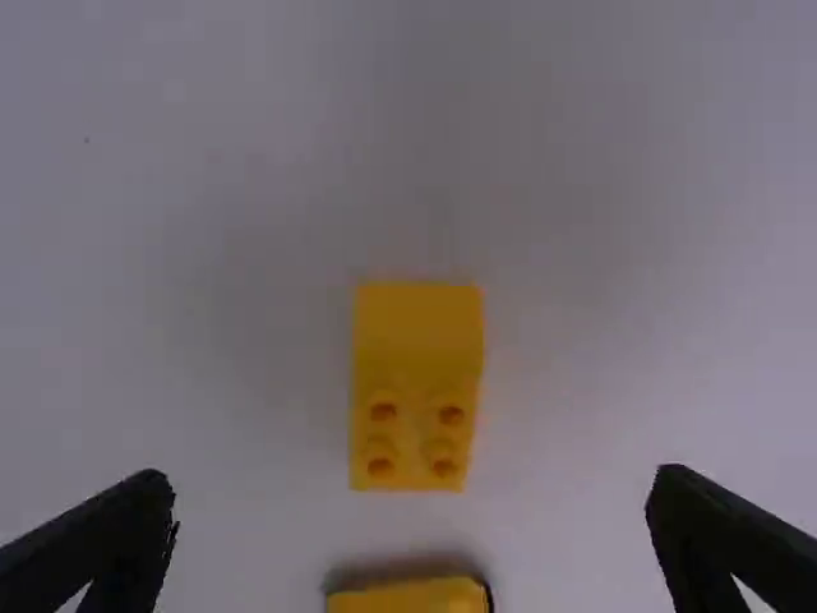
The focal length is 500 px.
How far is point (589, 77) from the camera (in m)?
0.101
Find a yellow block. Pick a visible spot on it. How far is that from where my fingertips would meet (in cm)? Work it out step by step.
Where the fingertips would meet: pixel (413, 496), depth ≈ 9.5 cm
Yellow block: pixel (457, 594), depth ≈ 15.2 cm
Forward = object depth − fingertip depth = 15.2 − 9.5 = 5.7 cm
Right of the fingertips ≈ 1.4 cm
Down from the fingertips ≈ 5.2 cm
Total distance = √(forward² + right² + down²) = √(5.7² + 1.4² + 5.2²) = 7.8 cm
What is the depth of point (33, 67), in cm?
9.6
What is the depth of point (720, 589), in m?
0.079
